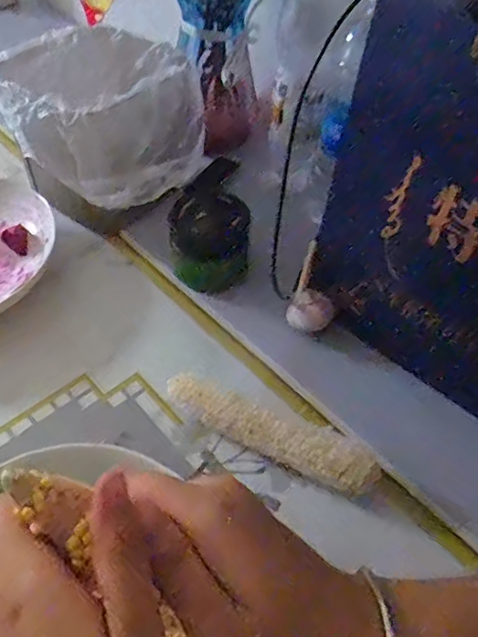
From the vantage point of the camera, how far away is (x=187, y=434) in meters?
0.401

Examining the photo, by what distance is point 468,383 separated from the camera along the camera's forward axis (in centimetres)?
40.1

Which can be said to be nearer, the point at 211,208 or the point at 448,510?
the point at 448,510

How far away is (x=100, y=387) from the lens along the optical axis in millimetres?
427

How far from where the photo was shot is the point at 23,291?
1.559 ft

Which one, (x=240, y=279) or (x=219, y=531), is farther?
(x=240, y=279)

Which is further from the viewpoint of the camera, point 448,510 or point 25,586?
point 448,510

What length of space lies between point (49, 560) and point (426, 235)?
27.4 centimetres

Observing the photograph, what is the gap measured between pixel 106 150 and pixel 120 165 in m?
0.017

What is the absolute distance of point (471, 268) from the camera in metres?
0.328

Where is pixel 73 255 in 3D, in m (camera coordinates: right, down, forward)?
(-0.162, -0.062, 0.507)

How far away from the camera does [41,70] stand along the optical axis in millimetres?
506

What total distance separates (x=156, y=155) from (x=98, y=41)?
166 mm

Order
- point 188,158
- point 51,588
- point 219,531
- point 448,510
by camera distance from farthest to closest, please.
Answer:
1. point 188,158
2. point 448,510
3. point 219,531
4. point 51,588

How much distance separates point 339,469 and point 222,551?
0.156 m

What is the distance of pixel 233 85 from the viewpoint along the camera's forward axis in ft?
1.929

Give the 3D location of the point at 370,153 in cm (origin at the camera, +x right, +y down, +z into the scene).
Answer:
(8.9, -11.4, 36.5)

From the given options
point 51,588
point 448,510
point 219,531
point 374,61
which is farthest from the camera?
point 374,61

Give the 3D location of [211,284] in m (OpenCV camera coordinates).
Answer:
(-0.026, -0.032, 0.491)

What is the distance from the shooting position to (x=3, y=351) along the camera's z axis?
17.19 inches

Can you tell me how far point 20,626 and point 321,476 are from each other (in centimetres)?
22.1

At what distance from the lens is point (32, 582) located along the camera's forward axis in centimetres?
19.9

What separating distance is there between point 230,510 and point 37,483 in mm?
84
